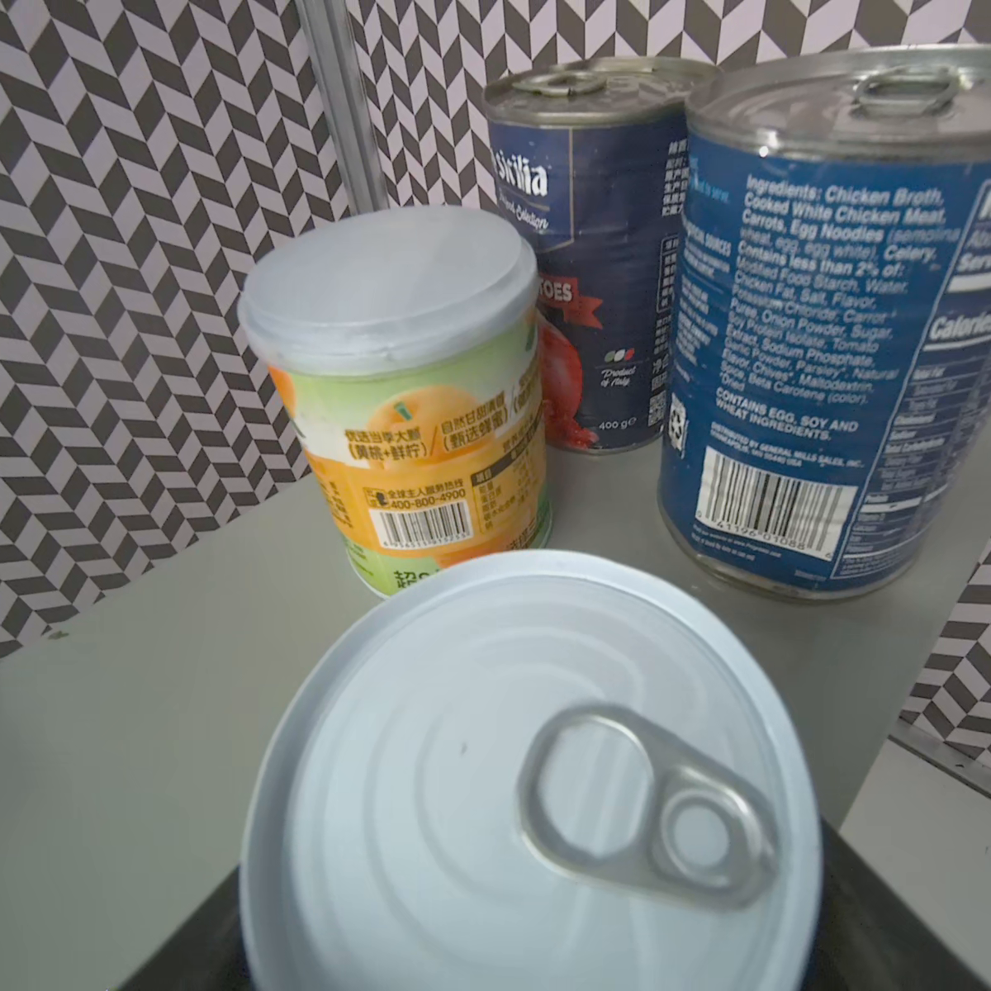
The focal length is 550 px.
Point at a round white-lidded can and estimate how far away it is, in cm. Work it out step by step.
Position in the image: (533, 810)
Edge pixels: (261, 770), (806, 770)
Size in pixels = 806 - 261 = 545 px
Real size ≈ 7.6 cm
Depth = focal length * real size / size in pixels = 550 * 7.6 / 545 = 7.7 cm
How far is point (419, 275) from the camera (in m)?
0.134
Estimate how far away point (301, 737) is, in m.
0.084
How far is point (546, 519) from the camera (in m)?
0.191
